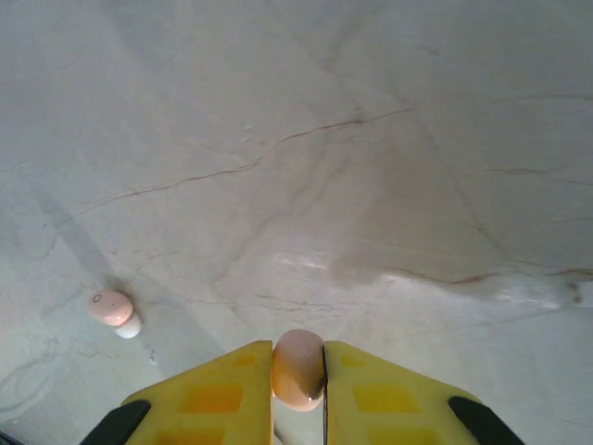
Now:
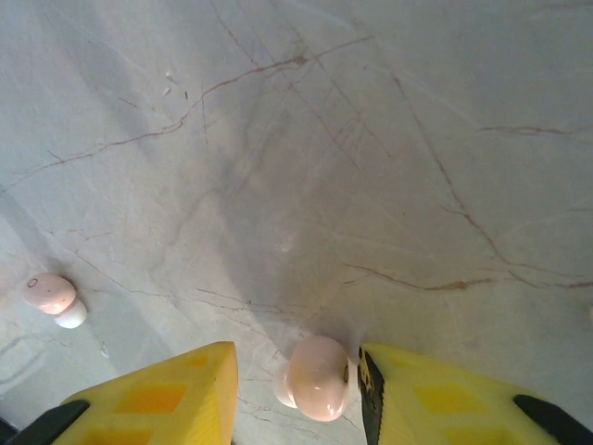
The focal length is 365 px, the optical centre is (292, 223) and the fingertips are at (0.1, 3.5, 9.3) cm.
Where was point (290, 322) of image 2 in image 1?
[340, 317]
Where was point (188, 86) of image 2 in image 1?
[265, 137]
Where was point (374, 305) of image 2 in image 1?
[411, 297]
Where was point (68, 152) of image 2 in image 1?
[143, 185]
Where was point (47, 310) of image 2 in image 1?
[110, 321]
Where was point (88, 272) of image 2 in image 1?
[148, 286]
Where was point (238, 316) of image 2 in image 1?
[293, 316]
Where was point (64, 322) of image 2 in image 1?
[124, 332]
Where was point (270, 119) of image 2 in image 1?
[332, 161]
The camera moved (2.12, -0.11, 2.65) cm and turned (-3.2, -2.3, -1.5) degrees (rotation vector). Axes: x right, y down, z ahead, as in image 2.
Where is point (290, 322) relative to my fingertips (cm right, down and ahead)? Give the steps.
In image 1: (340, 317)
Lens distortion: small
Corrected for the turn = (340, 317) rotated by (3.2, 2.3, 1.5) degrees = (352, 297)
Parallax in x = 352 − 290 = 62 px
Pixels from centre = 352 − 292 = 60 px
Depth = (focal length × move right − pixels from centre × move ahead) ÷ parallax = (365 × 2.12 − 60 × 2.65) ÷ 62 = (773.8 − 159) ÷ 62 = 614.8 ÷ 62 = 9.9 cm
Right of the camera = (x − centre x) × depth ÷ focal length = (290 − 292) × 9.9 ÷ 365 = -0.1 cm
Down from the camera = (y − centre y) × depth ÷ focal length = (322 − 223) × 9.9 ÷ 365 = 2.7 cm
From the fingertips = (right, down, depth) − fingertips = (-0.1, 2.7, 9.9) − (0.1, 3.5, 9.3) = (-0.2, -0.8, 0.6) cm
If I closed now, would that point be between the fingertips? maybe
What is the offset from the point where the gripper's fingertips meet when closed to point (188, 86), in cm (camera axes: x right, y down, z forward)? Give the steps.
In image 1: (265, 137)
Lens distortion: small
Corrected for the turn = (265, 137) rotated by (3.2, 2.3, 1.5) degrees = (282, 115)
Parallax in x = 282 − 188 = 94 px
Pixels from centre = 282 − 292 = -10 px
Depth = (focal length × move right − pixels from centre × move ahead) ÷ parallax = (365 × 2.12 − (-10) × 2.65) ÷ 94 = (773.8 − (-26.5)) ÷ 94 = 800.3 ÷ 94 = 8.5 cm
Right of the camera = (x − centre x) × depth ÷ focal length = (188 − 292) × 8.5 ÷ 365 = -2.4 cm
Down from the camera = (y − centre y) × depth ÷ focal length = (86 − 223) × 8.5 ÷ 365 = -3.2 cm
From the fingertips = (right, down, depth) − fingertips = (-2.4, -3.2, 8.5) − (0.1, 3.5, 9.3) = (-2.5, -6.7, -0.8) cm
If I closed now, would that point be between the fingertips? no
